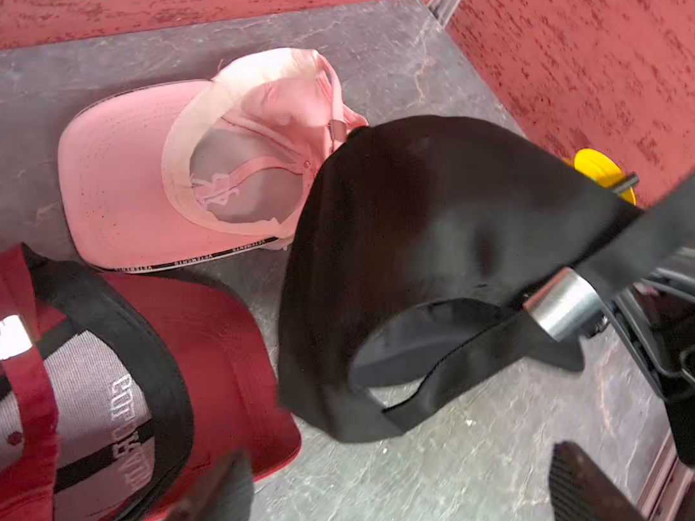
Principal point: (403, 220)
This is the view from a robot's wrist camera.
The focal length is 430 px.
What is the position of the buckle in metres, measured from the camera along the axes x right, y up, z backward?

(0.053, -0.026, -0.146)

